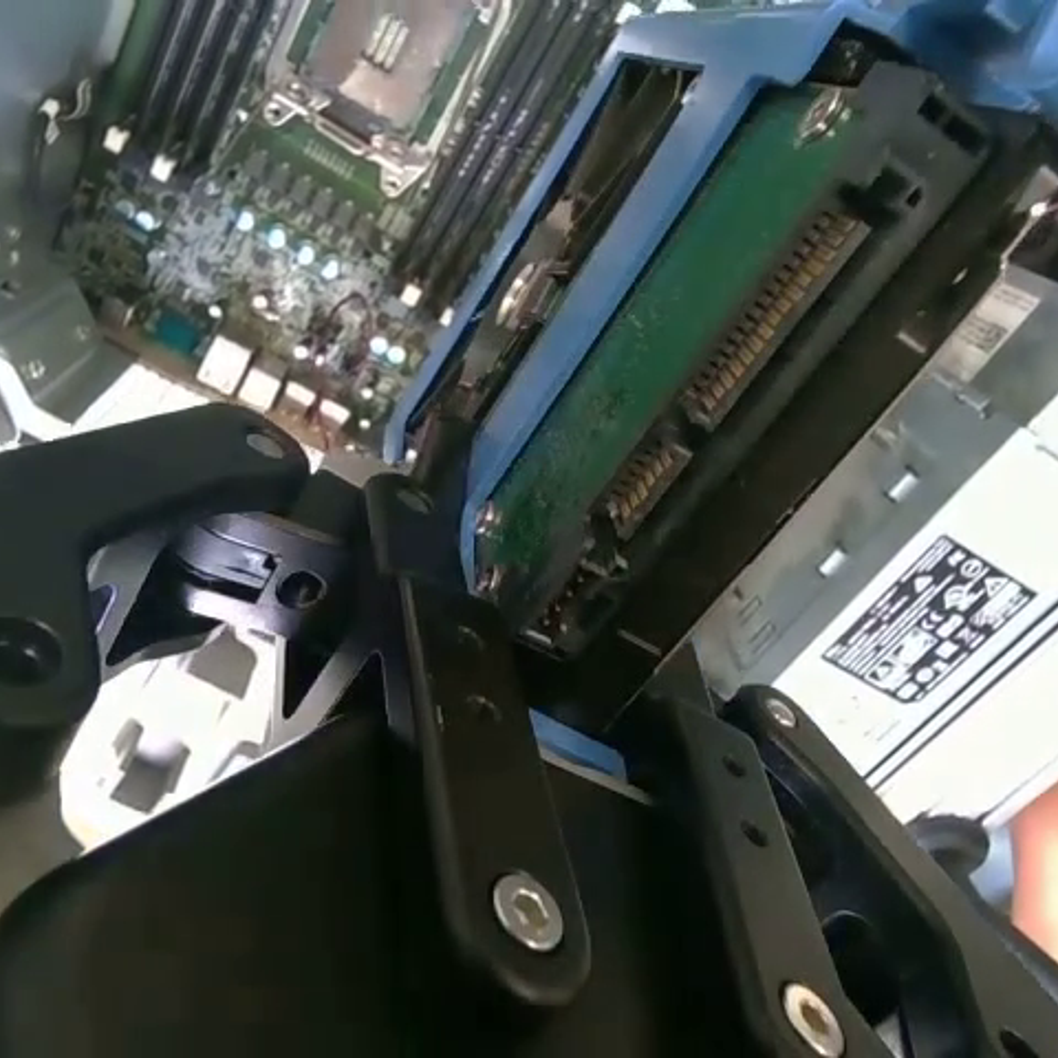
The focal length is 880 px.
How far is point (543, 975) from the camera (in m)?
0.06
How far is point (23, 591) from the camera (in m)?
0.07
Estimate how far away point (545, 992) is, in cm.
6.1
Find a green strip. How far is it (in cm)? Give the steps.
Position in the image: (748, 210)
Edge pixels: (500, 567), (796, 143)
Size in the image = √((796 - 500)² + (567 - 143)²) = 517 px
True size ≈ 6.1 cm
Distance = focal length · true size / size in the image = 880 · 6.1 / 517 = 10.4 cm
